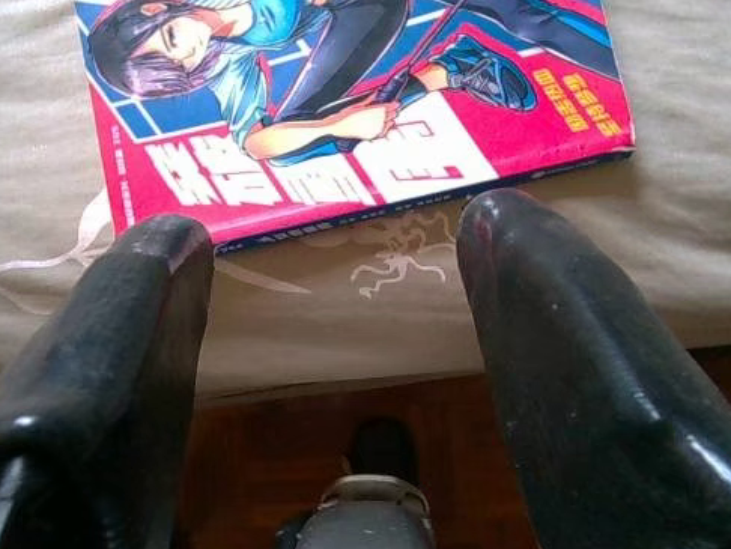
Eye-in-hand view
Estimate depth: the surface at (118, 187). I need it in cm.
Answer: 26.0
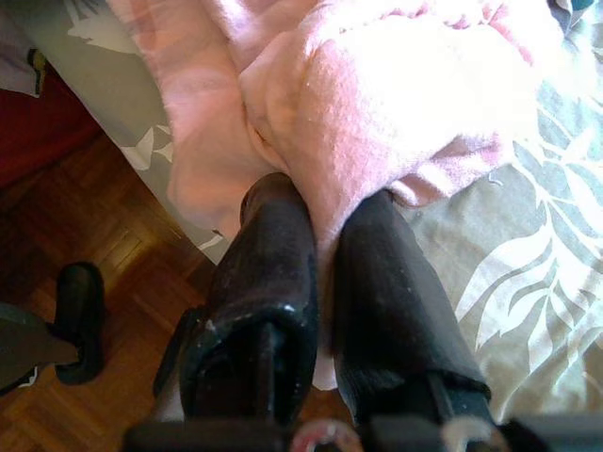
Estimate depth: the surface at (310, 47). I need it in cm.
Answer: 6.8
